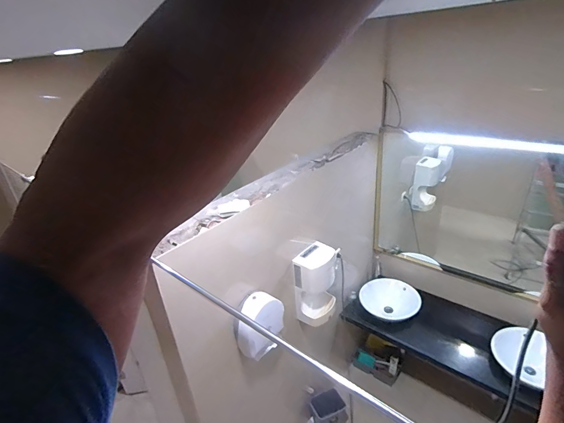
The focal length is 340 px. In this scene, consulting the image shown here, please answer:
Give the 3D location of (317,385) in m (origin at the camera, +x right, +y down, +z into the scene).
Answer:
(0.241, 1.203, 2.363)

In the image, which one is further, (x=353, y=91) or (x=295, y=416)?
(x=353, y=91)

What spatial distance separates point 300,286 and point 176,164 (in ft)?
5.938

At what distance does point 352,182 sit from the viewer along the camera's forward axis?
87.13 inches

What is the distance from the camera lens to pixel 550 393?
0.293m

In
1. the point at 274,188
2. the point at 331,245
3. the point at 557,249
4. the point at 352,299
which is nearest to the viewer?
the point at 557,249

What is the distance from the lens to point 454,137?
2.107 metres

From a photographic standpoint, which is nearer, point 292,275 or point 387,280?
point 292,275

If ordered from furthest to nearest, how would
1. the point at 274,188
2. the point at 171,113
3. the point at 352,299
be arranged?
1. the point at 352,299
2. the point at 274,188
3. the point at 171,113

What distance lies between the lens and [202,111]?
19.5cm

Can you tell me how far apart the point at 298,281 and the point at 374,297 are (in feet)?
3.207

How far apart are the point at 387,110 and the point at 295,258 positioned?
1177mm

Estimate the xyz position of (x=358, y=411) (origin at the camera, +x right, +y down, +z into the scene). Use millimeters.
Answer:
(530, 1393, 2393)

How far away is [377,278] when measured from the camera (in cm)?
271.1

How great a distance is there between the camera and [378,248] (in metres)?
2.739

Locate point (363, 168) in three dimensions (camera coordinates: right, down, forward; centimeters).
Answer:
(54.3, -28.6, 227.8)

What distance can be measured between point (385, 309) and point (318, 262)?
0.937m

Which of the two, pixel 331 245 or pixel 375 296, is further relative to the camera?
pixel 375 296

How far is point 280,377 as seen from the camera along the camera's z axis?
232.3cm

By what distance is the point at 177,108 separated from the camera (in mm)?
185

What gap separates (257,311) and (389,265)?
1508 millimetres

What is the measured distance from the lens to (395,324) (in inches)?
95.54

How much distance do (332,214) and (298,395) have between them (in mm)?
1289
